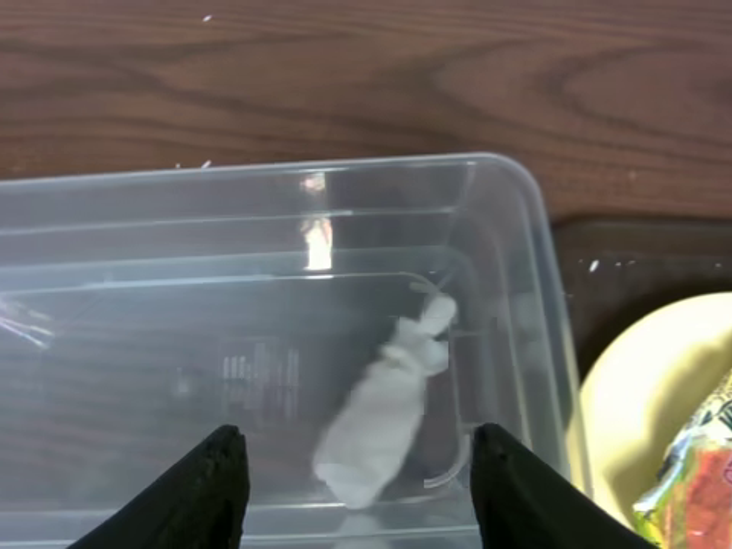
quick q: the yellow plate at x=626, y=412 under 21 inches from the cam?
yes
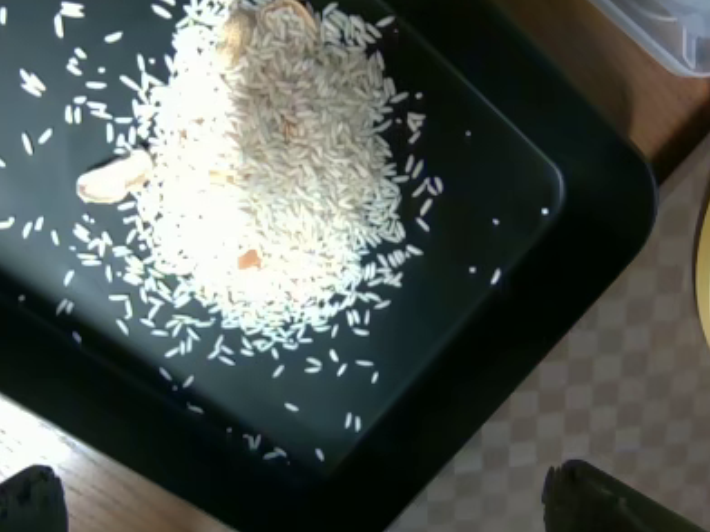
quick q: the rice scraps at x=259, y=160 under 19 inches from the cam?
yes
